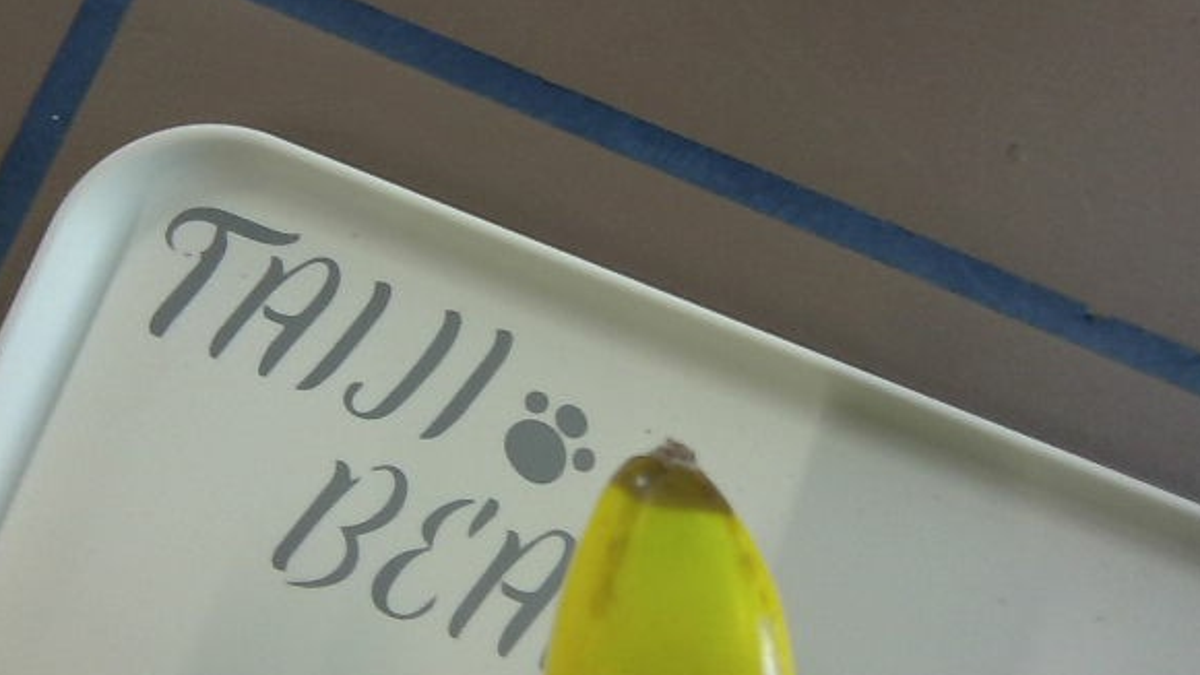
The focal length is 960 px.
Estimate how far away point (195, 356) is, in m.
0.206
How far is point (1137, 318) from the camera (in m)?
0.224
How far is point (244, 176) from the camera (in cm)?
20.9
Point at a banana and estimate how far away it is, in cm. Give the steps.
Position in the image: (670, 673)
Edges: (558, 606), (779, 606)
Size in the image = 779 - 558 = 221 px
Real size ≈ 3.1 cm
Distance from the camera = focal length · real size / size in the image = 960 · 3.1 / 221 = 13.5 cm
